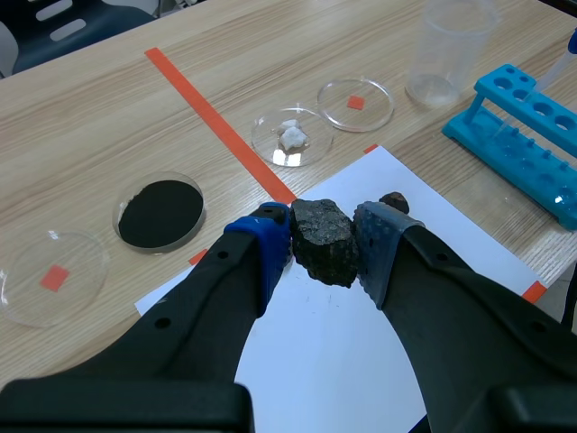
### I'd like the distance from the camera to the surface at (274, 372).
approximately 27.4 cm

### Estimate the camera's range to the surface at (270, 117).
approximately 42.1 cm

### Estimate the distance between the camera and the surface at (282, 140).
approximately 38.6 cm

